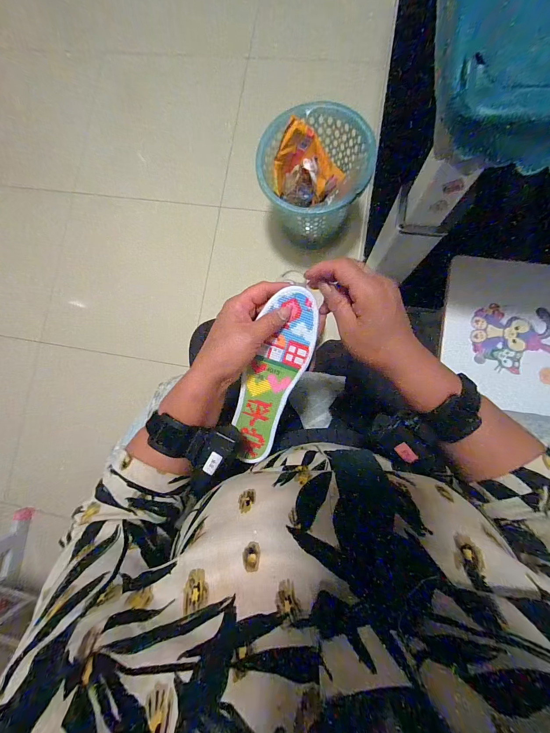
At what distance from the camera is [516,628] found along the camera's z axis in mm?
147

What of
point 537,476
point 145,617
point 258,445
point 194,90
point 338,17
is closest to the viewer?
point 145,617

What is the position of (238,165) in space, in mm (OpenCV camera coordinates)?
(-166, -918, 1306)

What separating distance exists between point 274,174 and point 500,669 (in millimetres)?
974

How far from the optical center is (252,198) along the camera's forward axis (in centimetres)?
130.6

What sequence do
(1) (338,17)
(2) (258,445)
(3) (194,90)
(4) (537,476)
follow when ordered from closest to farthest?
(4) (537,476) < (2) (258,445) < (1) (338,17) < (3) (194,90)

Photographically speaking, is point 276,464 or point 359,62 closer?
point 276,464

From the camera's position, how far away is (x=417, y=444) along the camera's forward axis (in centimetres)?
27.5

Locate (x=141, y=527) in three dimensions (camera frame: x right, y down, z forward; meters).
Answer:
(-0.126, 0.152, 0.270)

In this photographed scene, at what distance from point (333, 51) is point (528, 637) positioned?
5.988 feet

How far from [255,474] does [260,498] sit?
4.2cm

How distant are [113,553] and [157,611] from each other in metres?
0.081

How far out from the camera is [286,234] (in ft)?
3.104

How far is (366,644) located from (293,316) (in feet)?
0.828

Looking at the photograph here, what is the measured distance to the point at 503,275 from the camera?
0.592m

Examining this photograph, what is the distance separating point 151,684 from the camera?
145mm

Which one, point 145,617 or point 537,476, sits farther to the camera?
point 537,476

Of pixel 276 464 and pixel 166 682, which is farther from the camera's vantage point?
pixel 276 464

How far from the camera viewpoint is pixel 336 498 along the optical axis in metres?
0.226

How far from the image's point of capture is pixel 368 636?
15.1 cm

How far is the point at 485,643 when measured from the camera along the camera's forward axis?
0.500 ft

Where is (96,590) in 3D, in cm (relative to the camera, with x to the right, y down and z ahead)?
(-12.8, 16.1, 20.5)

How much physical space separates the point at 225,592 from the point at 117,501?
0.147m
